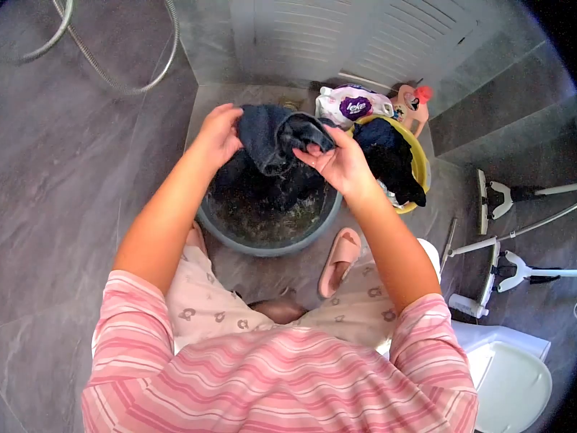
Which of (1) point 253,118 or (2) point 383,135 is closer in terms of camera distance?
(1) point 253,118

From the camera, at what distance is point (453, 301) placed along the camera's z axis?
2.834 feet

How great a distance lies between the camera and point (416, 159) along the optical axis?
2.530 feet

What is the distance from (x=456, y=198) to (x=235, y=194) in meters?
1.046

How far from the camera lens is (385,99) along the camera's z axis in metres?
0.651

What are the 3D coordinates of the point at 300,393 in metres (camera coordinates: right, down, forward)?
(0.023, 0.235, 0.229)

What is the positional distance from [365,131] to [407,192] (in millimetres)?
271

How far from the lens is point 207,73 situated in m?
0.778

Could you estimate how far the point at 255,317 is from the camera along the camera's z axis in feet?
1.538

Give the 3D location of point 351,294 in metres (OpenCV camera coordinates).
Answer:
(0.141, 0.167, 0.452)

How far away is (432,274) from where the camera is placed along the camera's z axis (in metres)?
0.293

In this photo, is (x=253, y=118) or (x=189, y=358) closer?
(x=189, y=358)

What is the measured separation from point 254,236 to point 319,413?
0.543 meters

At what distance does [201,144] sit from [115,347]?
0.287 meters

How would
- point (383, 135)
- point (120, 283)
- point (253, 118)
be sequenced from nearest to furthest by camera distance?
point (120, 283) < point (253, 118) < point (383, 135)

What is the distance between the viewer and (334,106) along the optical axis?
75.1 cm

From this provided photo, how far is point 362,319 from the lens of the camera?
1.305 feet

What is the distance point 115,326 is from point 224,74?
0.960m

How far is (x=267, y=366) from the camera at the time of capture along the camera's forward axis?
27.1 centimetres

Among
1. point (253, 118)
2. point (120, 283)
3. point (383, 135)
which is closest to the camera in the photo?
point (120, 283)

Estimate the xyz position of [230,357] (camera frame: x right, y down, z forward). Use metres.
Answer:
(-0.077, 0.199, 0.259)

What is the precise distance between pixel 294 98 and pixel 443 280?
111.8 centimetres
